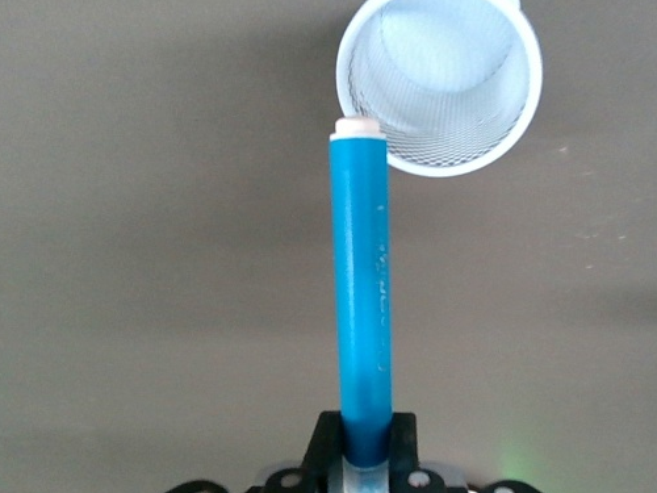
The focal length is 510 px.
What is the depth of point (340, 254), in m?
0.137
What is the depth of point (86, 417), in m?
0.625
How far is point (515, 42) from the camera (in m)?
0.238
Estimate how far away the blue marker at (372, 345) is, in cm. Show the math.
Physical size: about 1.4 cm
Opposite edges: (339, 347), (391, 345)
Size in pixels = sqrt((391 - 339)^2 + (347 - 345)^2) = 52 px
Depth = focal length * physical size / size in pixels = 510 * 1.4 / 52 = 13.7 cm
